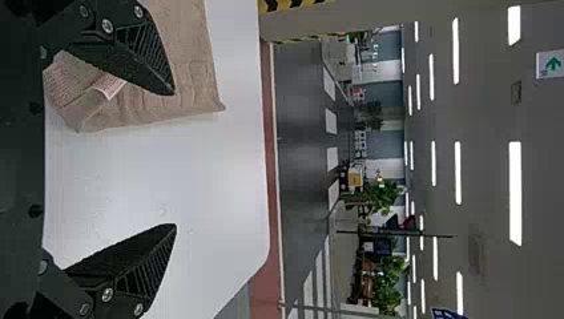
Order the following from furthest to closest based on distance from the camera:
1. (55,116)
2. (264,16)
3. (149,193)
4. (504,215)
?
(504,215) > (264,16) > (149,193) > (55,116)

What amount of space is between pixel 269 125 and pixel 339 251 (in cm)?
587.1

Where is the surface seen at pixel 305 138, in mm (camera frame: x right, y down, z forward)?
(304, -312, 4663)

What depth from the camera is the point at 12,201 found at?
4.08 inches

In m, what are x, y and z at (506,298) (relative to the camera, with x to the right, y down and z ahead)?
(2.966, 1.894, 3.864)

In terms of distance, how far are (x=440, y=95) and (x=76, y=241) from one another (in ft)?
26.85

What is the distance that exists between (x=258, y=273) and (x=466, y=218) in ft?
15.15

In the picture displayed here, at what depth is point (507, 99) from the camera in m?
3.66

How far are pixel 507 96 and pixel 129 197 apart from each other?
4.58 m

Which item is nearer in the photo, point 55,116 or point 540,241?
point 55,116

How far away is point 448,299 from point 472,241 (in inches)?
102.19

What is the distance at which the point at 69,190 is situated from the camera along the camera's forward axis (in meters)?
0.22

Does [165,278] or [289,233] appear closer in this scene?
[165,278]

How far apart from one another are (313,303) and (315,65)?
434.9 centimetres

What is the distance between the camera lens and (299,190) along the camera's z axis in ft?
13.92

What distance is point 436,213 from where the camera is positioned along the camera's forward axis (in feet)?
26.07

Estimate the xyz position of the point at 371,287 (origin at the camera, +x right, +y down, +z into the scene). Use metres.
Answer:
(3.291, 4.996, 11.073)

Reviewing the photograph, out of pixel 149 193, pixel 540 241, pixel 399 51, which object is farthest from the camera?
pixel 399 51

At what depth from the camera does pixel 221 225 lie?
434 millimetres

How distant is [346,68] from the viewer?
814.3 cm

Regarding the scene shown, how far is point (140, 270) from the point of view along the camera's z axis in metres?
0.16

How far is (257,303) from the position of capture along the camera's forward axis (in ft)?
8.55

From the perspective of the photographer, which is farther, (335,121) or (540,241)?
(335,121)
